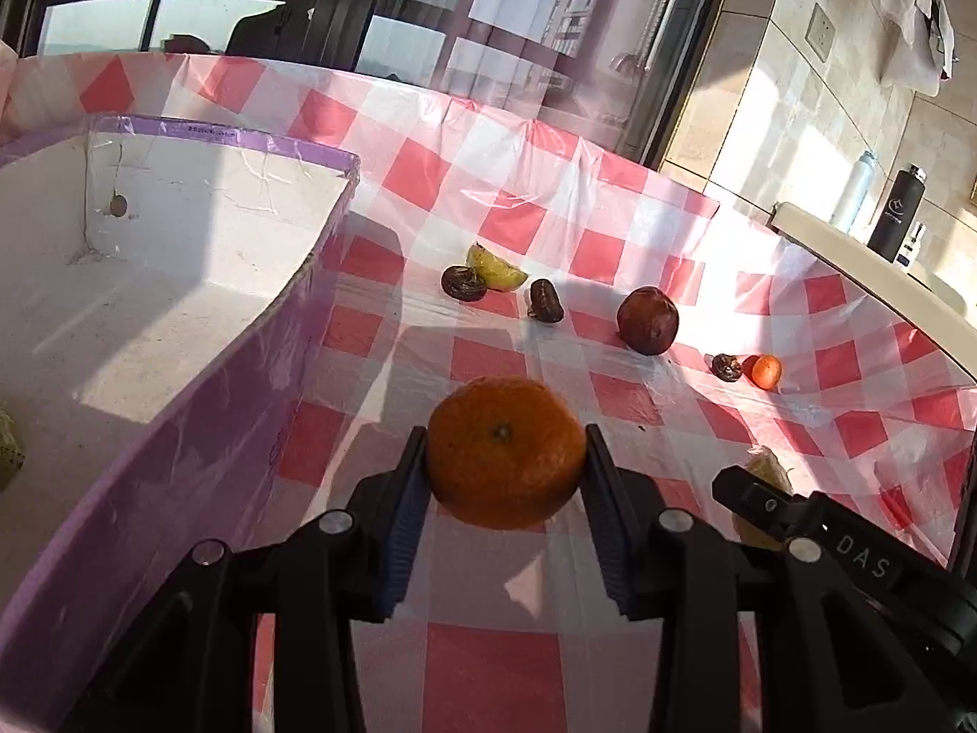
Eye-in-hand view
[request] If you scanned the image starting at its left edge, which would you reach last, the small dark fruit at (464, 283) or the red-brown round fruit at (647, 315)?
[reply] the red-brown round fruit
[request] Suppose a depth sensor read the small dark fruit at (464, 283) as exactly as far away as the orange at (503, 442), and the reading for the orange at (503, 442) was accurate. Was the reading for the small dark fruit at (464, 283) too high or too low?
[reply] too low
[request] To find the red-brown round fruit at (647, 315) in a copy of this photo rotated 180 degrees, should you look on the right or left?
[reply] left
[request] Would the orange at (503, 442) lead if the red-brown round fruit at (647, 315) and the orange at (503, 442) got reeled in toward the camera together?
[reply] yes
